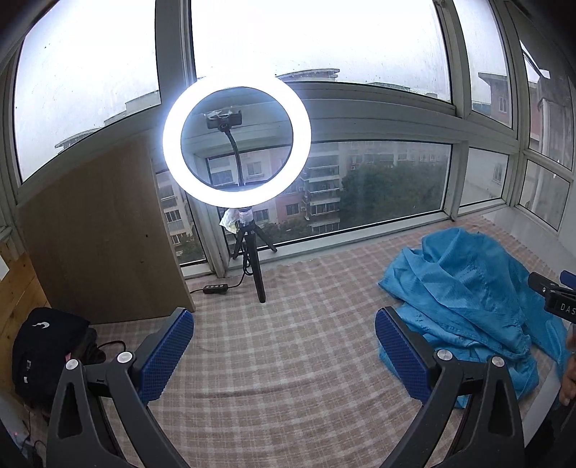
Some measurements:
Query: What's the range from the camera to the spot at (153, 371) (m)? Digits only.
Result: 0.064
Query: What's the spatial distance between the spot at (153, 371) and the garment seen at (464, 299) (m)? Digits only.
Result: 0.490
Query: Can you tell me whether the spot at (232, 309) or the garment seen at (464, 299) is closer to the camera?
Result: garment seen at (464, 299)
